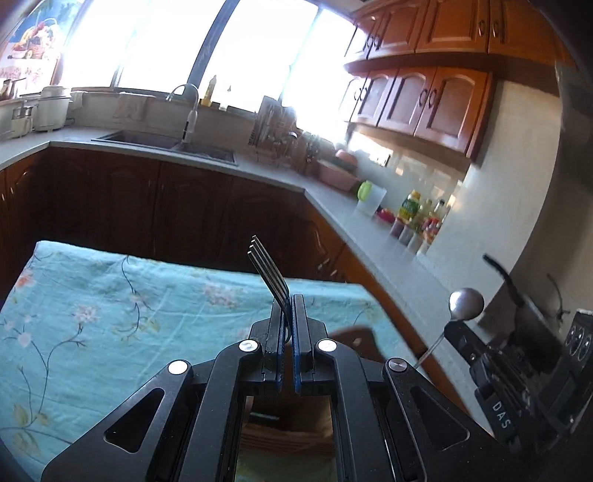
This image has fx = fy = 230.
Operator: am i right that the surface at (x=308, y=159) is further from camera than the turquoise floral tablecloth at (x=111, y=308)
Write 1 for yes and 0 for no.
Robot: 1
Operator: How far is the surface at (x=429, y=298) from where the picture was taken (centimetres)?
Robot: ~55.1 cm.
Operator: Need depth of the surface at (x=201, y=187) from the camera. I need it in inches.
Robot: ~39.1 in.
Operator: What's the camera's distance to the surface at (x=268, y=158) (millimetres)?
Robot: ~1375 mm.
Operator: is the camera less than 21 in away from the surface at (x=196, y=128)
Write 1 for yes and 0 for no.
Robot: 0
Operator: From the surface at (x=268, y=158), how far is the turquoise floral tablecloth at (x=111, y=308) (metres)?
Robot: ~1.290 m.
